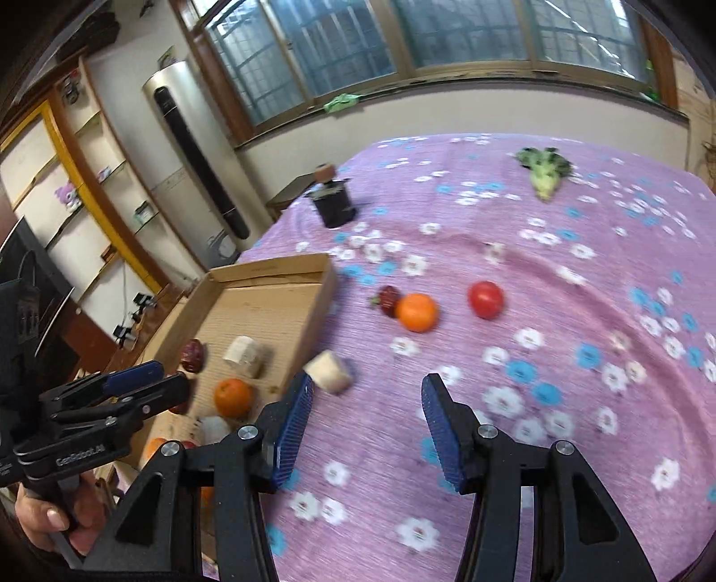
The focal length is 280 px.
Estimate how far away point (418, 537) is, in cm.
12.4
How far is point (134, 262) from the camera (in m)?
1.40
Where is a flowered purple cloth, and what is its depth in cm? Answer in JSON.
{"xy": [598, 354], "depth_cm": 15.3}
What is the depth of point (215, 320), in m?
0.33
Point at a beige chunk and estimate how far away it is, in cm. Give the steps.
Pixel: (326, 370)
Edge pixels: (316, 356), (341, 390)
Apparent size = sqrt((341 - 316)^2 + (390 - 356)^2) = 42 px
Physical size ≈ 3.3 cm
Depth = focal length * physical size / apparent size = 280 * 3.3 / 42 = 22.0 cm
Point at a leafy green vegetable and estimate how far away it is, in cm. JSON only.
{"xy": [548, 166], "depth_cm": 30.4}
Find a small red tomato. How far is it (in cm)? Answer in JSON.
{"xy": [486, 297], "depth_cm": 20.1}
